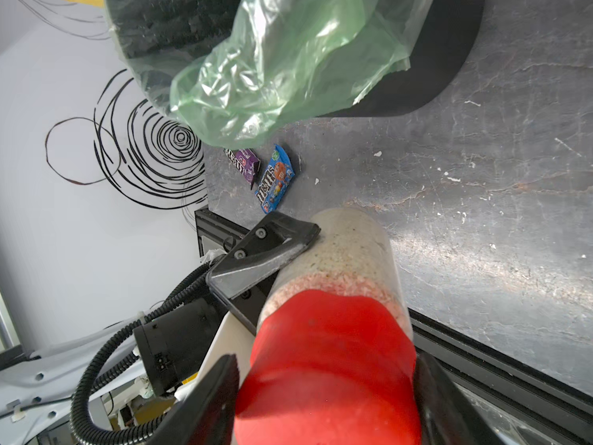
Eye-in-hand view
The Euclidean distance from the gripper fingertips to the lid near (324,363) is 0.02 metres.
